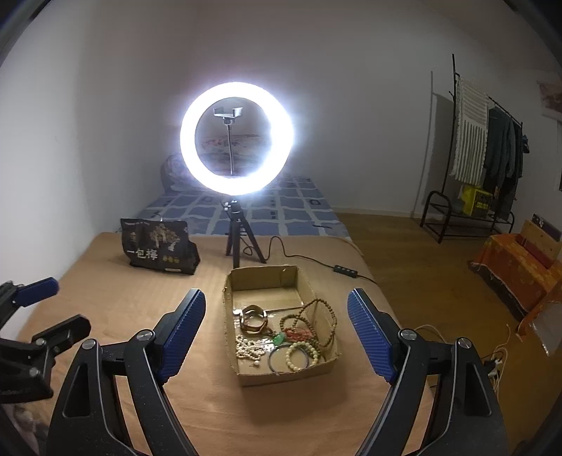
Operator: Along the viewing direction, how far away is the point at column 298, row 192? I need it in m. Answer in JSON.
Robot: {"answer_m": 1.317}
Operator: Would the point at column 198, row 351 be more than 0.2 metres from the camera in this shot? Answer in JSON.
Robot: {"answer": true}
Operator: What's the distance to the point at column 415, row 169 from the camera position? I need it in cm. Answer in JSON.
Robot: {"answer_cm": 169.5}
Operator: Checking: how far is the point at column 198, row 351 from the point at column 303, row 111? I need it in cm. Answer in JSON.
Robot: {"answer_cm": 166.3}
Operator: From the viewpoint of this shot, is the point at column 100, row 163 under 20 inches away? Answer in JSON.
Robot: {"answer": false}
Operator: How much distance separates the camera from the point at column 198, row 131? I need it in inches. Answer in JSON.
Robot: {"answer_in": 17.1}
